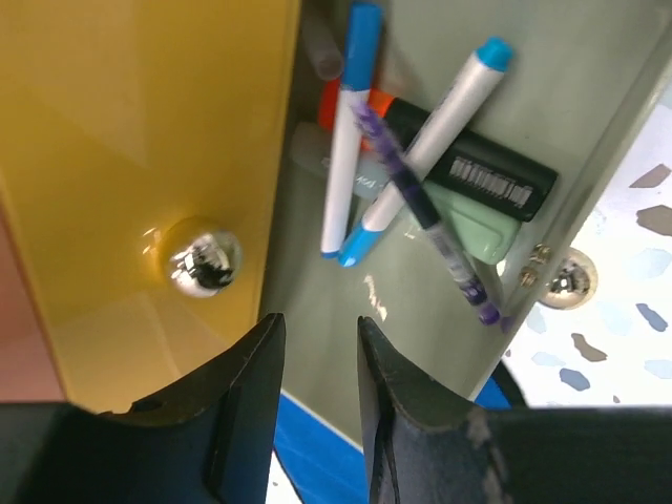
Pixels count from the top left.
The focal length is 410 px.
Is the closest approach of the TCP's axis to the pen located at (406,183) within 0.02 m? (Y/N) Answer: N
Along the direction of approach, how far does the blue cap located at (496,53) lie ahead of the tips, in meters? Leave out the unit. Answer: 0.061
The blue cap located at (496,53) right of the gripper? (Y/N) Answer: Y
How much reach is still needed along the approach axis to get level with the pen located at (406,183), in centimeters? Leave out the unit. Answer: 4.8
